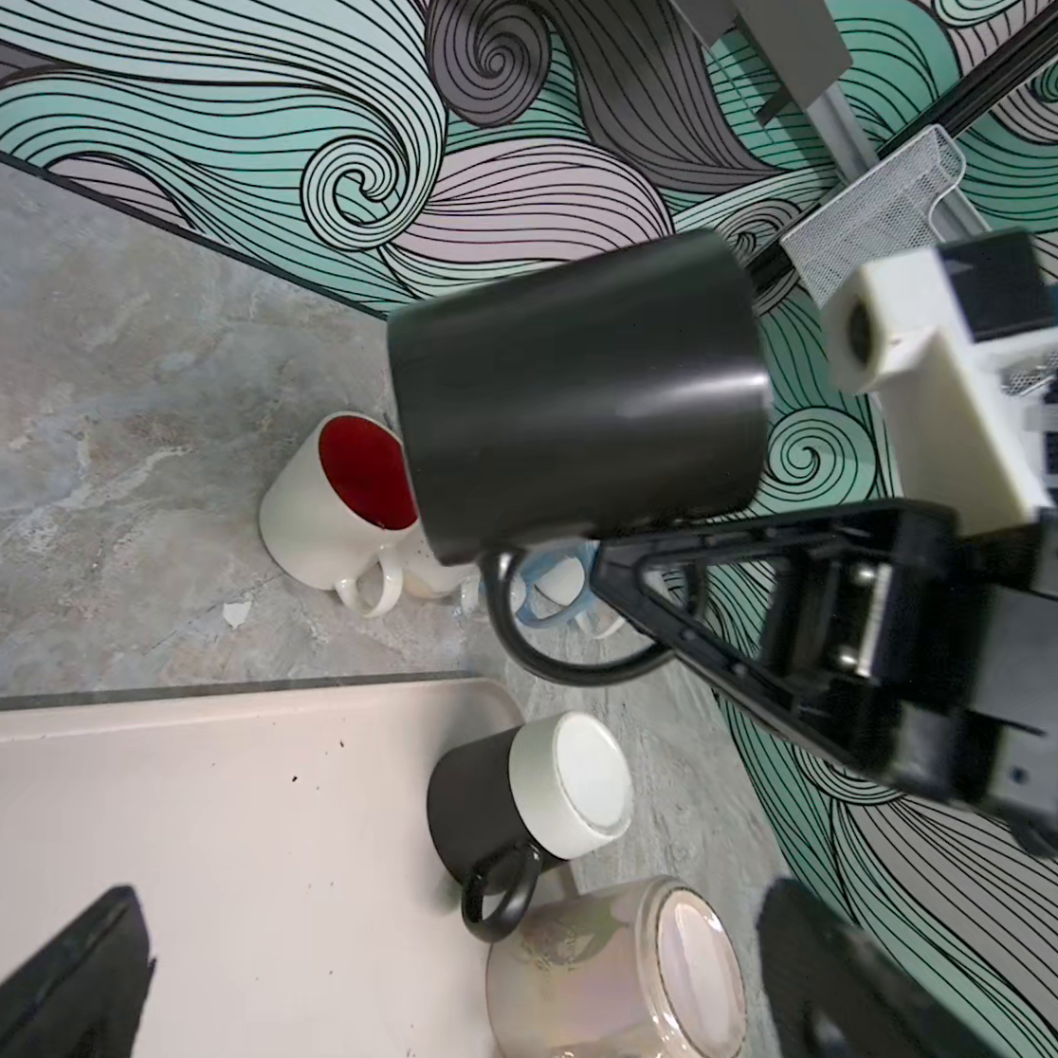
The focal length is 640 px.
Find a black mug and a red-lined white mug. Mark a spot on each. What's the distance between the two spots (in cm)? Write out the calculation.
Black mug: pixel (580, 380), depth ≈ 16.7 cm
Red-lined white mug: pixel (340, 515), depth ≈ 37.4 cm
Gap across the image ≈ 10.1 cm
Depth gap = 37.4 − 16.7 = 20.7 cm
Total distance = √(gap across the image² + depth gap²) = √(10.1² + 20.7²) = 23.0 cm
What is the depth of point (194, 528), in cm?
39.5
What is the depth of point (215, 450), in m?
0.434
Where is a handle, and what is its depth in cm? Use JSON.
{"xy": [492, 925], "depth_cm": 33.9}
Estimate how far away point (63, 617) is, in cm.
32.2
